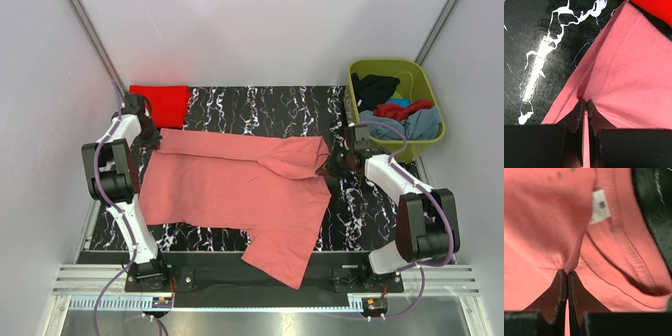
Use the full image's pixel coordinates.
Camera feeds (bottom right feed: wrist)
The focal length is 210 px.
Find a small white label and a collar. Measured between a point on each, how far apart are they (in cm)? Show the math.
Small white label: at (599, 206), depth ≈ 18.9 cm
Collar: at (626, 240), depth ≈ 18.9 cm
Offset in the image plane ≈ 3.9 cm
Depth offset = 18.9 - 18.9 = 0.0 cm
Straight-line distance = √(offset in the image plane² + depth offset²) = √(3.9² + 0.0²) = 3.9 cm
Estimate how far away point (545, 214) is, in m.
0.206
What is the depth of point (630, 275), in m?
0.201
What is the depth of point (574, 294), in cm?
9.8
